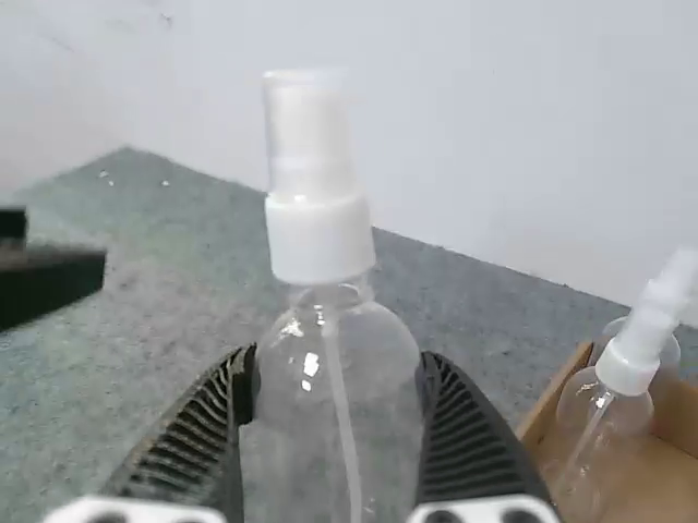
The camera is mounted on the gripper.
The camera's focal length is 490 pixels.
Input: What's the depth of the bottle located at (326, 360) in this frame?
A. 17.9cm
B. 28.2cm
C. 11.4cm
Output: C.
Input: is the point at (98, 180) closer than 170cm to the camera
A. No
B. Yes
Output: B.
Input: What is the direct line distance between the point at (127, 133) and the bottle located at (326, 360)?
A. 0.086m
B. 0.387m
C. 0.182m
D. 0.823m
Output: D.
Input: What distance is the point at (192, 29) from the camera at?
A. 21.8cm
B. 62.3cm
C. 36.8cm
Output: B.
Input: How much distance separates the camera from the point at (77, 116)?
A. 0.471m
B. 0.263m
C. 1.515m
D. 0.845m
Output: D.
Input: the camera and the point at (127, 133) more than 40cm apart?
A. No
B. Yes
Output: B.
